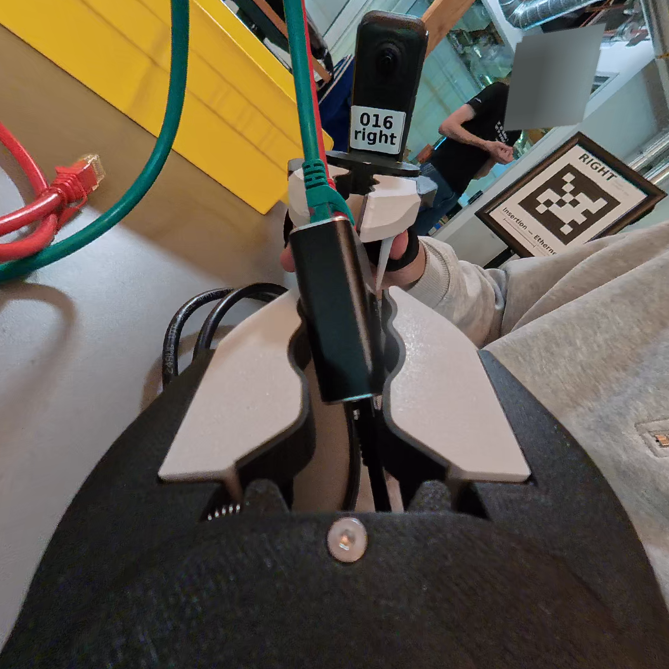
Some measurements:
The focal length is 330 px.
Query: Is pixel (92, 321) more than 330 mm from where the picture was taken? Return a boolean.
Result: false
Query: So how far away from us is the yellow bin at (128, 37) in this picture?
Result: roughly 231 mm
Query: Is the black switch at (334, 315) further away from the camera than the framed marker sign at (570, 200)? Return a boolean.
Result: false
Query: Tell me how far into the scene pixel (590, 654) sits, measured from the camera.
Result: roughly 40 mm
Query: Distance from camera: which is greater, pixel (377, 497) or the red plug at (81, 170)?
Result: the red plug at (81, 170)
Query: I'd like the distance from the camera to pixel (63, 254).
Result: roughly 144 mm
